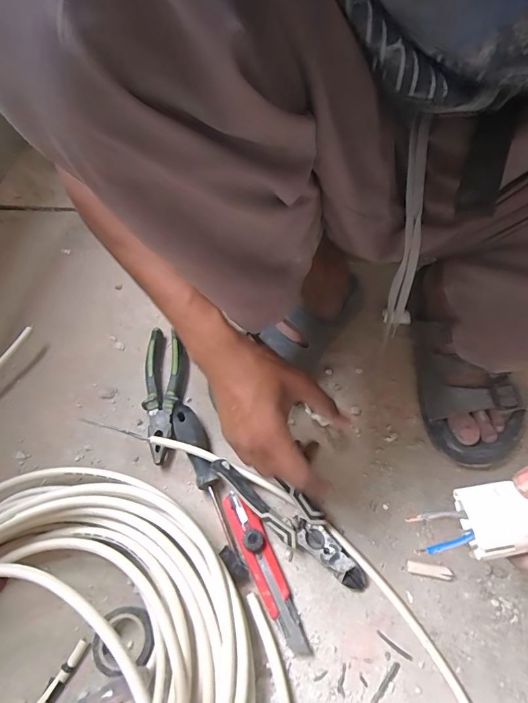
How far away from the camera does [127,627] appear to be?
0.399 m

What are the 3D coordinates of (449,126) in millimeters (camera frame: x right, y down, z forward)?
(134, -163, 292)

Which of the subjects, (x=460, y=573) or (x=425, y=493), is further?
(x=425, y=493)

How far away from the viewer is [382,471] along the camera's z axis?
466 mm

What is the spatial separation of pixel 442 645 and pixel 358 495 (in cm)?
14.9

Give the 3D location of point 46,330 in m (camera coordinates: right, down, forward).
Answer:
(-0.325, -0.032, 0.602)

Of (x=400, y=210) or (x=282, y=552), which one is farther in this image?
(x=282, y=552)

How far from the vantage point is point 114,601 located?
0.413m

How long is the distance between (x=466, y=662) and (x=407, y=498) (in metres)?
0.146

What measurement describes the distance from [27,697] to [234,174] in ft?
1.619

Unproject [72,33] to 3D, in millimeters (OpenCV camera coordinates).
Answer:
(-58, -96, 122)

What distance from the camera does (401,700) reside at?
357 millimetres

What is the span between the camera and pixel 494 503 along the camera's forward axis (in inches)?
8.35

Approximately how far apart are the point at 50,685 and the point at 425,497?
16.16 inches

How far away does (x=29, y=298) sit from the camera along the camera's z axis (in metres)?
0.639

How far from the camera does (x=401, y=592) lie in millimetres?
401

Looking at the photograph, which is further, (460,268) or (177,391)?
(177,391)

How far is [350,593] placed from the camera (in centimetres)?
40.4

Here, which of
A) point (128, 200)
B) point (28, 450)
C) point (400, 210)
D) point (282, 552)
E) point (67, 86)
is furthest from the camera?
point (28, 450)

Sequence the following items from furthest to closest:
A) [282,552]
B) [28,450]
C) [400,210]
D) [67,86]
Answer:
[28,450] > [282,552] > [400,210] > [67,86]

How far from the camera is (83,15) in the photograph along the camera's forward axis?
12.0 centimetres

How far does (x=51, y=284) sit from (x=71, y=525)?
1.316 ft

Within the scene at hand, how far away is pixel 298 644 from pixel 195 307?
0.329 metres
